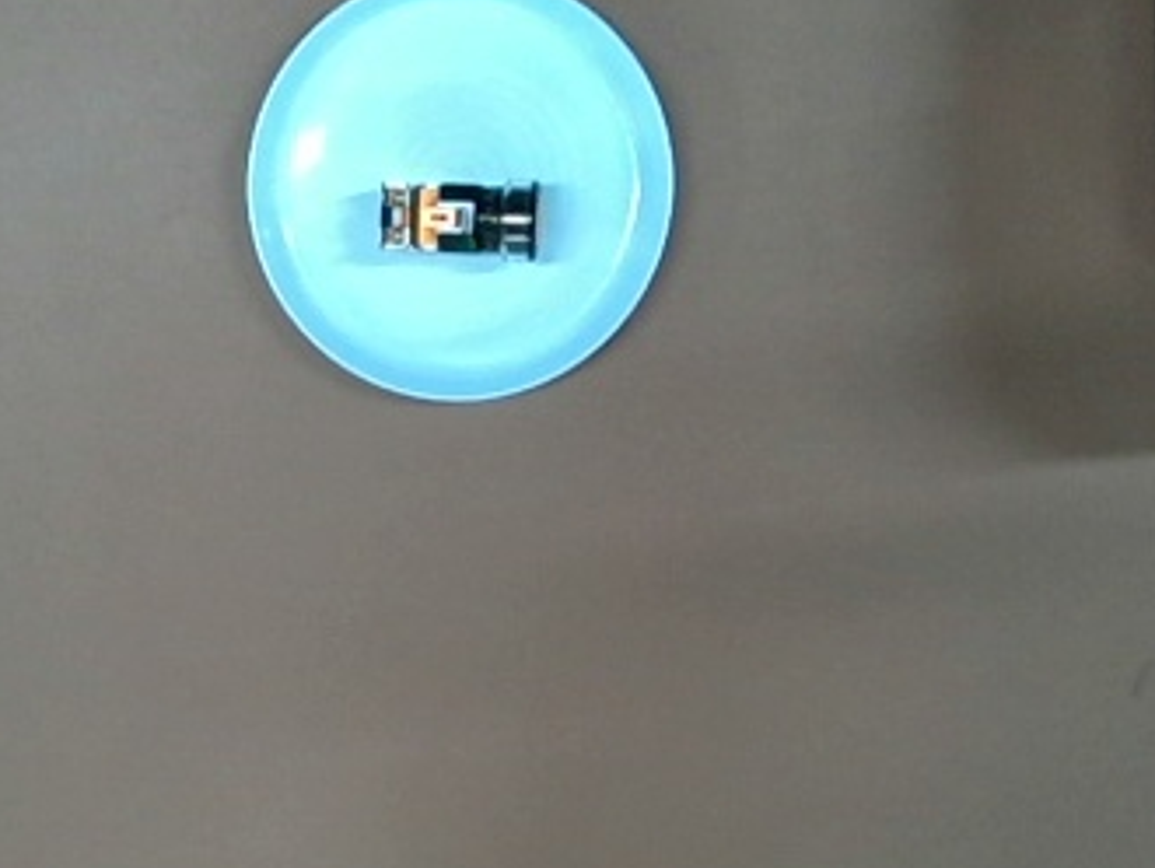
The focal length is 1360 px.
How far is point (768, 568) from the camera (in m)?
0.639
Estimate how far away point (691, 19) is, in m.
0.594
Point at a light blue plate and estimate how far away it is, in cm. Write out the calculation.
Pixel: (463, 71)
Edges: (250, 185), (670, 185)
Apparent size = 670 − 250 = 420 px
Physical size ≈ 18.5 cm
Distance = focal length × physical size / apparent size = 1360 × 18.5 / 420 = 59.9 cm
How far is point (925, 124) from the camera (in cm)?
59.7
